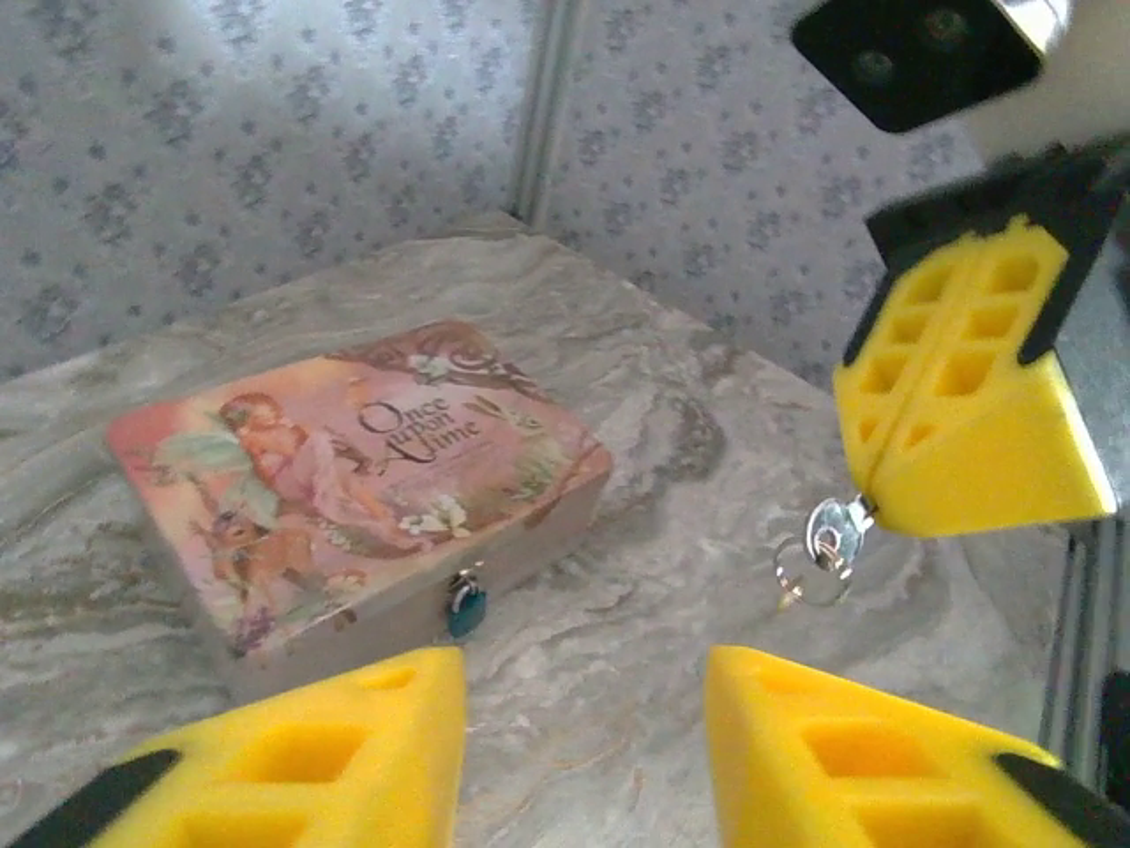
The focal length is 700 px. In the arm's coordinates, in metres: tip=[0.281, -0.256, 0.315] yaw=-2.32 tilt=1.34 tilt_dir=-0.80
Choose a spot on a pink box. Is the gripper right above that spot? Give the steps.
Pink box: at (354, 477)
Where the gripper would land: below the picture
Error right in the picture ≈ -0.089 m
Error up in the picture ≈ 0.230 m
Picture right, in the arm's axes = (cos(yaw), sin(yaw)) = (cos(-2.32), sin(-2.32)) = (-0.681, -0.732)
Picture up, in the arm's axes = (-sin(yaw), cos(yaw)) = (0.732, -0.681)
Move = error right × picture right + error up × picture up = -0.089 × (-0.681, -0.732) + 0.230 × (0.732, -0.681) = (0.229, -0.091) m
Target = tip + move = (0.281, -0.256) + (0.229, -0.091) = (0.510, -0.347) m
Distance to move = √(0.229² + (-0.091)²) = 0.246 m
Lined up (within 0.02 m)? 0.246 ≥ 0.02, so no
